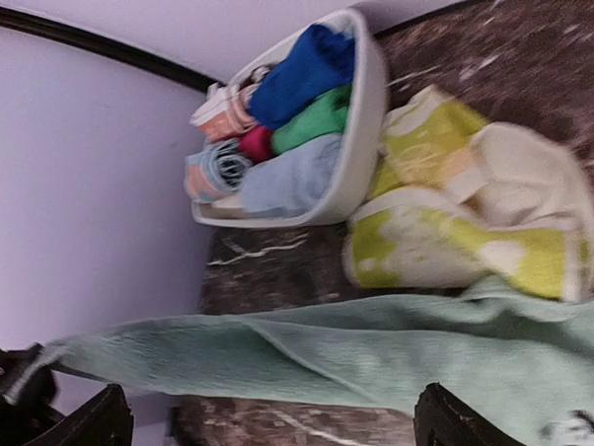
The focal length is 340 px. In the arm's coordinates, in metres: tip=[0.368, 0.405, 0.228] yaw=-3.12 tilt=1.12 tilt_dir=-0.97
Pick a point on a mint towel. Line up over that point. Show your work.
Mint towel: pixel (512, 352)
Going straight down, the gripper lands at: (461, 375)
Gap right in the image ≈ 0.037 m
Gap up in the image ≈ 0.010 m
Image right, in the arm's axes = (cos(yaw), sin(yaw)) = (cos(-3.12), sin(-3.12)) = (-1.000, -0.022)
Image up, in the arm's axes = (-sin(yaw), cos(yaw)) = (0.022, -1.000)
Move = gap right · image right + gap up · image up = 0.037 · (-1.000, -0.022) + 0.010 · (0.022, -1.000) = (-0.037, -0.011) m
Target = tip + move = (0.368, 0.405) + (-0.037, -0.011) = (0.331, 0.394) m
Distance to move = √((-0.037)² + (-0.011)²) = 0.039 m
Lined up already (within 0.02 m)? 0.039 ≥ 0.02, so no
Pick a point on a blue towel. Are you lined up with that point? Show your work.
Blue towel: pixel (317, 66)
Going straight down, the gripper lands at: (461, 375)
Gap right in the image ≈ -0.046 m
Gap up in the image ≈ 0.277 m
Image right, in the arm's axes = (cos(yaw), sin(yaw)) = (cos(-3.12), sin(-3.12)) = (-1.000, -0.022)
Image up, in the arm's axes = (-sin(yaw), cos(yaw)) = (0.022, -1.000)
Move = gap right · image right + gap up · image up = -0.046 · (-1.000, -0.022) + 0.277 · (0.022, -1.000) = (0.052, -0.276) m
Target = tip + move = (0.368, 0.405) + (0.052, -0.276) = (0.420, 0.129) m
Distance to move = √(0.052² + (-0.276)²) = 0.281 m
Lined up (within 0.02 m)? 0.281 ≥ 0.02, so no
